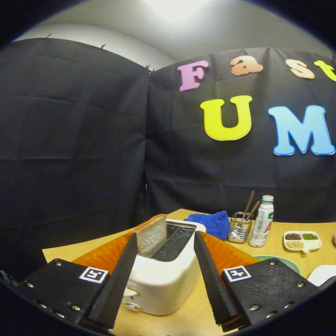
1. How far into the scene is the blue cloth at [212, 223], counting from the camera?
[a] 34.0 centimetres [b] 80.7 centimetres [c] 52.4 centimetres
c
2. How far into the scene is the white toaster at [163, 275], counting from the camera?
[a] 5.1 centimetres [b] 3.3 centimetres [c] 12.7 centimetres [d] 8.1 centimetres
c
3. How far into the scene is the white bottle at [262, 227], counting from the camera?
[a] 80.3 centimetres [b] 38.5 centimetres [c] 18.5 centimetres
b
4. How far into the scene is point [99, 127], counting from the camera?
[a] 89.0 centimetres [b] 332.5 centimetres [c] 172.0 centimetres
a
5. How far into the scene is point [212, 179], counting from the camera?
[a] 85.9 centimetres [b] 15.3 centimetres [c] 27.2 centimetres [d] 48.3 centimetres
a
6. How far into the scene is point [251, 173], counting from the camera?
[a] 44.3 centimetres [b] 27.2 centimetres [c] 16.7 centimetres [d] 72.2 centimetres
d
